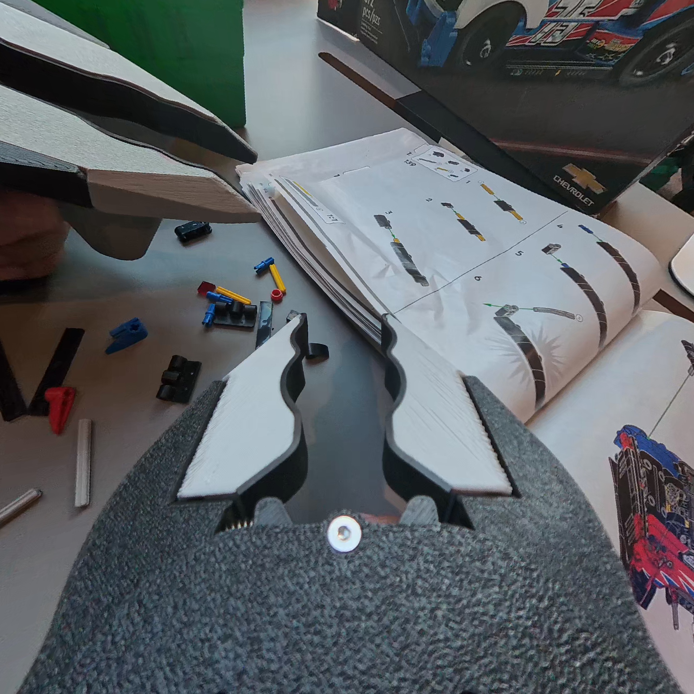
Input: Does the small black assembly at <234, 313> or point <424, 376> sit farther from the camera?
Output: I think the small black assembly at <234, 313>.
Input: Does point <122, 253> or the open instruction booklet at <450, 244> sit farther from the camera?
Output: I think the open instruction booklet at <450, 244>.
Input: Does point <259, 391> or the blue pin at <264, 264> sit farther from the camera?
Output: I think the blue pin at <264, 264>.
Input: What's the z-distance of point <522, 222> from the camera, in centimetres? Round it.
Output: It's roughly 21 centimetres from the lens.
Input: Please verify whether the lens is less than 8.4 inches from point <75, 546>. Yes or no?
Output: yes
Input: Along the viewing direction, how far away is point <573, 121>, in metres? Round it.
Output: About 0.27 metres.
